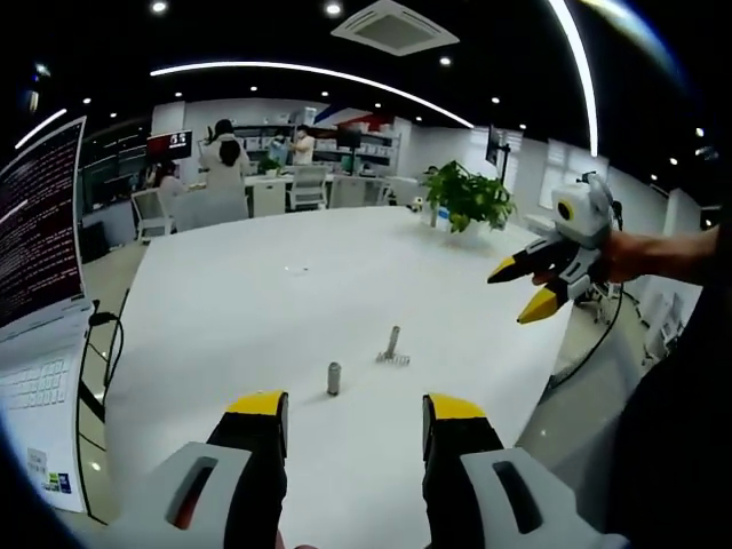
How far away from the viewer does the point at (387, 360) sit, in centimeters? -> Approximately 36.8 centimeters.
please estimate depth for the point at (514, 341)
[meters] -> The depth is 0.424 meters.
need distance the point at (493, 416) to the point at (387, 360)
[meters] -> Looks like 0.191 meters.
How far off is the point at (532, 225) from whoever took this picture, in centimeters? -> It's about 278.6 centimeters away.
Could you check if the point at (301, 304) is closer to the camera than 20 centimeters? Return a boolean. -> false
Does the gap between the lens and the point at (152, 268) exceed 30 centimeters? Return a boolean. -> true
